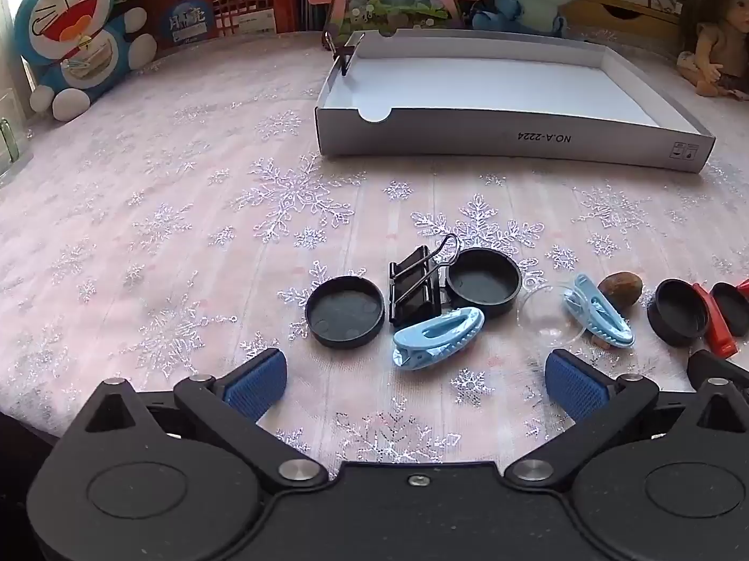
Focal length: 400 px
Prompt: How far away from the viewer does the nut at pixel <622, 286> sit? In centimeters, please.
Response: 16.6

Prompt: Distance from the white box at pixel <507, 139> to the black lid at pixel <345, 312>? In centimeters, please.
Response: 15.7

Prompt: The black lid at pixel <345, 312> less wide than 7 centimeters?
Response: yes

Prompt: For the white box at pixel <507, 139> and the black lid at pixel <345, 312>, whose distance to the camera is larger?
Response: white box

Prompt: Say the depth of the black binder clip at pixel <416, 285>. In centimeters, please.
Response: 16.8

